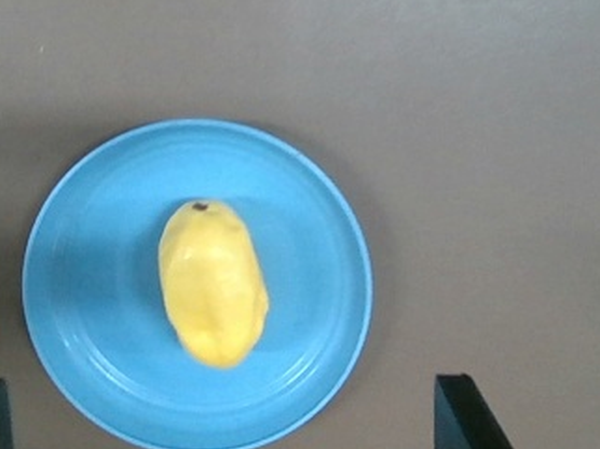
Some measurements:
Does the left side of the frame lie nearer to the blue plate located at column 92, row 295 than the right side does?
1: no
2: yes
2
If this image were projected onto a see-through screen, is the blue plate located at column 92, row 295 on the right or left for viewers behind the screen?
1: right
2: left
1
